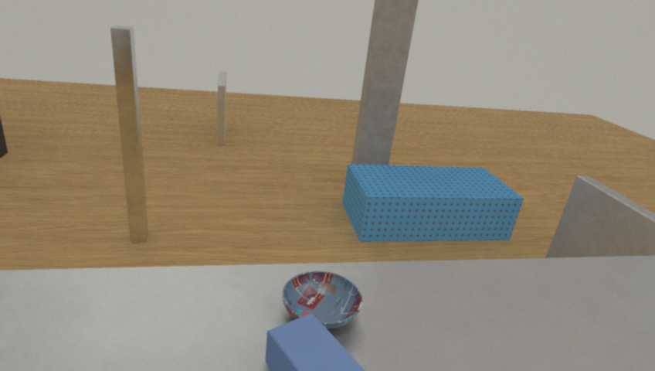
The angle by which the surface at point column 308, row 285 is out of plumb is 48°.
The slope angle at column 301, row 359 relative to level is 0°.
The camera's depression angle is 25°.
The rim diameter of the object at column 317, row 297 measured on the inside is 0.09 metres.
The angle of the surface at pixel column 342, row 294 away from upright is 51°.
